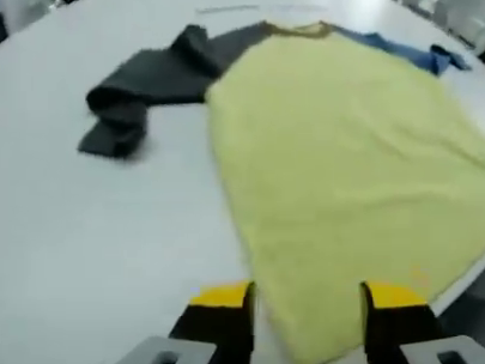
> Work out how far the yellow shirt at (350,164) is from the camera's viewpoint.
A. 11.8cm
B. 20.8cm
B
> Work out how far pixel (449,170) is from the camera's viewpoint.
A. 20.1cm
B. 4.6cm
C. 12.3cm
D. 7.5cm
A
> Work out how far pixel (460,225) is from the camera's viewpoint.
A. 7.6cm
B. 16.5cm
C. 36.0cm
D. 3.5cm
B
> Work out how far pixel (200,183) is from the camera's viewpoint.
A. 48.2cm
B. 73.9cm
C. 20.5cm
D. 31.4cm
C
> Work out how far pixel (426,167) is from the camera's viewpoint.
A. 20.3cm
B. 12.2cm
C. 7.4cm
A
> Work out how far pixel (209,60) is from the camera's viewpoint.
A. 13.4cm
B. 6.2cm
C. 62.7cm
D. 29.0cm
D
> depth of pixel (305,134)
A. 5.1cm
B. 48.4cm
C. 22.9cm
D. 10.8cm
C
